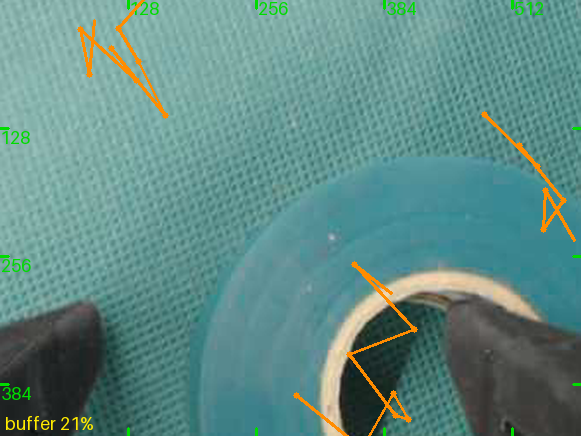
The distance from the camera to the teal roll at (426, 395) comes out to 17.2 cm.
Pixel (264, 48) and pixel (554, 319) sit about 5.9 cm from each other.
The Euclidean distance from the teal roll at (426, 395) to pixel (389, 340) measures 1.1 cm.
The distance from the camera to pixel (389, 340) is 17.1 cm.
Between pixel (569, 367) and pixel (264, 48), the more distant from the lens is pixel (264, 48).
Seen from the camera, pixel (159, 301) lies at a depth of 16.4 cm.
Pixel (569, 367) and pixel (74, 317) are 6.6 cm apart.
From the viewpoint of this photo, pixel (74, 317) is 14.7 cm away.
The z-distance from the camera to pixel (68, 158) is 16.2 cm.
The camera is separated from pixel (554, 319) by 15.6 cm.
